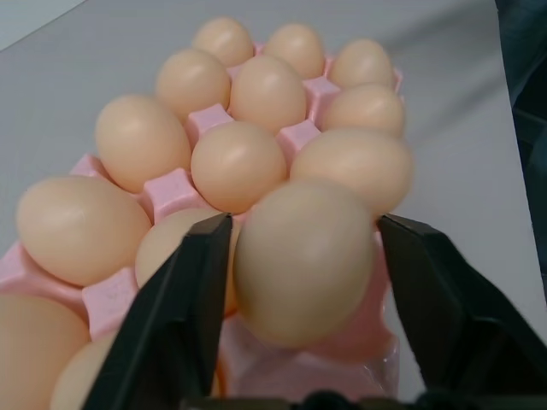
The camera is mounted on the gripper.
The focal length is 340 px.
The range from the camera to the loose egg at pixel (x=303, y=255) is 84 mm.
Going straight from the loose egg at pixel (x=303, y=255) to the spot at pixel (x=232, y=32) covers 165 mm.
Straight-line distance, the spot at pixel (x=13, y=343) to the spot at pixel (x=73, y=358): 16 mm.
